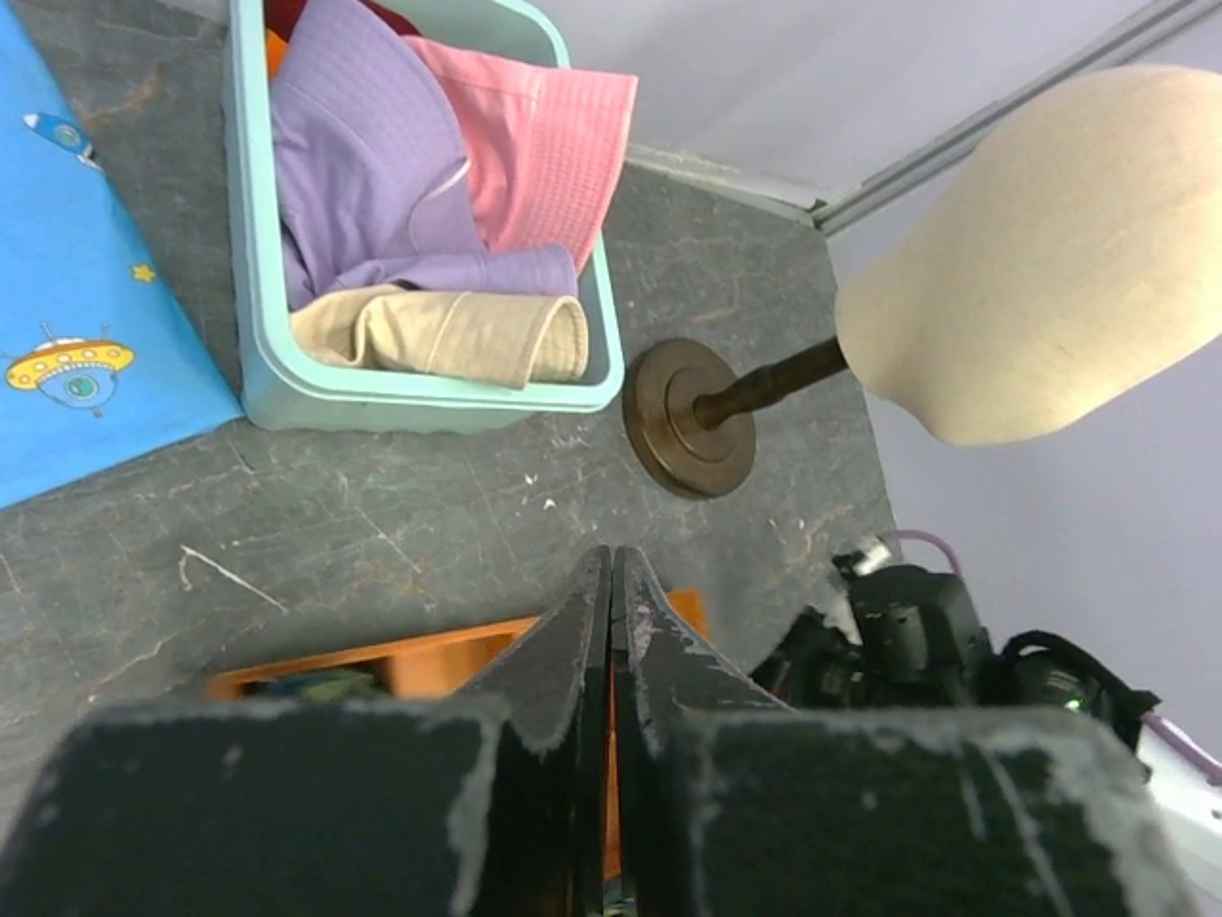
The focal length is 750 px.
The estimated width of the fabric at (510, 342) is 1.6 inches.
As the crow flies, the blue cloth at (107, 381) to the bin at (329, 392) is 6.1 inches.
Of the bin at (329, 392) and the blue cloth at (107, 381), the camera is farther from the blue cloth.
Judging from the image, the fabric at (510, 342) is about 6.3 inches long.
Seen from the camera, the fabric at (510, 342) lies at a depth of 14.5 inches.
